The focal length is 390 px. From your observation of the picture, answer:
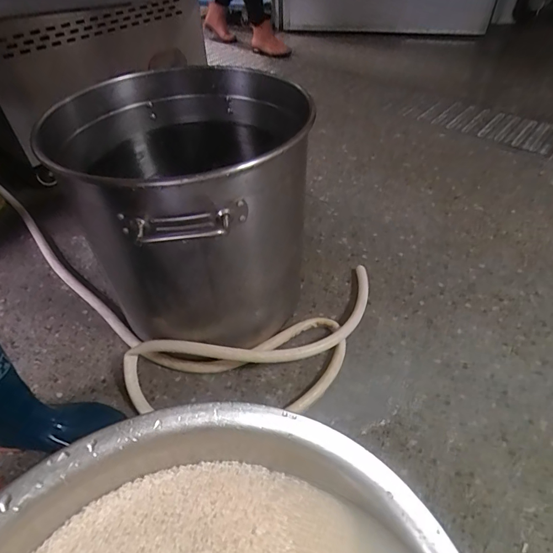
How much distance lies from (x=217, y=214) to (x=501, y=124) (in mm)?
1324

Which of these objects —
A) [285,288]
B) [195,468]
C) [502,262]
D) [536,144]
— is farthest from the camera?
[536,144]

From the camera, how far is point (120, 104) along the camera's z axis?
69.7cm

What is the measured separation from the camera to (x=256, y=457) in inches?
17.66

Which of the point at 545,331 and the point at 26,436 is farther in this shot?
the point at 545,331

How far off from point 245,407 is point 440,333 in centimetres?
52.8

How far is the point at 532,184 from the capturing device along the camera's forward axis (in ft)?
3.667

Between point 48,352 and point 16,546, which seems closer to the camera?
point 16,546

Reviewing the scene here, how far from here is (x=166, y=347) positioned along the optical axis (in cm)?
69.5

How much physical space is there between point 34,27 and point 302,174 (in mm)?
804

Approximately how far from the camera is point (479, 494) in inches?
22.79

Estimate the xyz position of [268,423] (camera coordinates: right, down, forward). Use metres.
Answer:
(-0.008, 0.156, 0.415)

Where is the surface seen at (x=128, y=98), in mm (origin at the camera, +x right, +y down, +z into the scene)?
(-259, -311, 687)

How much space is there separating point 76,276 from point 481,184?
1.112 meters

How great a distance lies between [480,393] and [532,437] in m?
0.096

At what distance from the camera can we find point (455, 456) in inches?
24.33

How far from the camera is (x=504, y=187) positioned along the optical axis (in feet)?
3.582

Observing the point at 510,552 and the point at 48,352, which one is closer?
the point at 510,552

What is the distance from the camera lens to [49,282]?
0.929m

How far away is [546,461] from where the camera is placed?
60.7 cm

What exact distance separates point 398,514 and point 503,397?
15.26 inches

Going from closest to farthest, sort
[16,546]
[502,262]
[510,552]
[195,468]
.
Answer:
[16,546]
[195,468]
[510,552]
[502,262]

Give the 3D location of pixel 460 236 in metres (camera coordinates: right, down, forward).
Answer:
(0.467, -0.101, 0.995)
